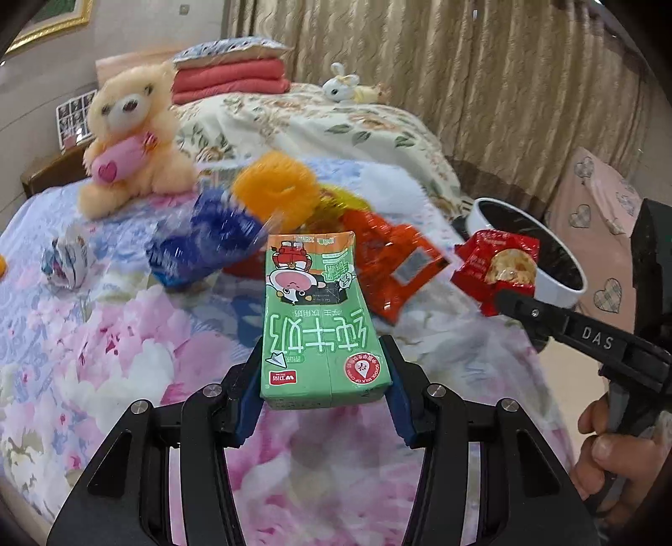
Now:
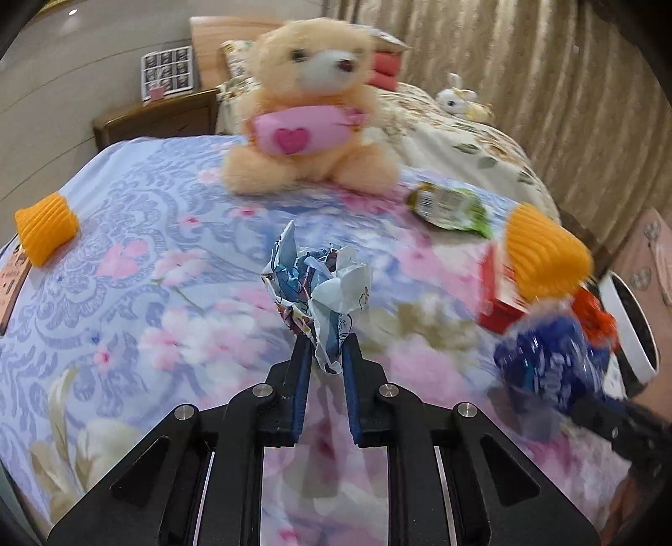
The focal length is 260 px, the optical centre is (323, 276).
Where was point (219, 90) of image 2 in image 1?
hidden
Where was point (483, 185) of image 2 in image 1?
[360, 159]
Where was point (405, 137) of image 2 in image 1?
[278, 134]
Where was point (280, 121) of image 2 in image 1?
[101, 160]
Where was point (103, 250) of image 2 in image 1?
[17, 275]
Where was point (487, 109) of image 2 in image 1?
[377, 89]
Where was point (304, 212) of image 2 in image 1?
[125, 221]
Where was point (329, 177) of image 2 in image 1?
[151, 189]
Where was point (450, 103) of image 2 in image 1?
[334, 91]
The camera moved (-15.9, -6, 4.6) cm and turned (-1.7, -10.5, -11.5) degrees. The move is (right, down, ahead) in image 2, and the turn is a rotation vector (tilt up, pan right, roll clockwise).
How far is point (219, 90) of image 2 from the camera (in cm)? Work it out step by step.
Same point in image 1: hidden, so can't triangulate
Estimated depth: about 86.0 cm
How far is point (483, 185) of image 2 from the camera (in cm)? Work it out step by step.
Same point in image 1: (360, 159)
Lens distortion: too large to triangulate
Estimated depth: about 61.6 cm
